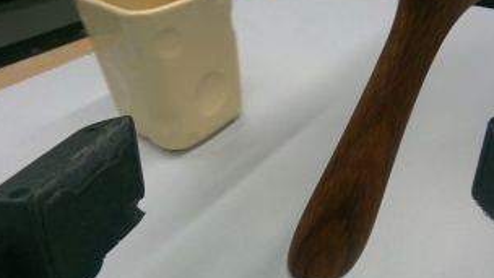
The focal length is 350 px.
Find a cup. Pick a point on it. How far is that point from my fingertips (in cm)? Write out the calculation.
Where the fingertips would meet: at (314, 151), depth ≈ 11.2 cm
Cup: at (155, 10), depth ≈ 19.9 cm
Ahead = object depth - fingertip depth = 19.9 - 11.2 = 8.7 cm
Right of the fingertips ≈ -8.2 cm
Down from the fingertips ≈ -7.8 cm
Total distance = √(ahead² + right² + down²) = √(8.7² + (-8.2)² + (-7.8)²) = 14.3 cm
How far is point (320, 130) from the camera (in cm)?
29.1
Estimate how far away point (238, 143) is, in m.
0.28
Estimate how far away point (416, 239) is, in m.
0.21
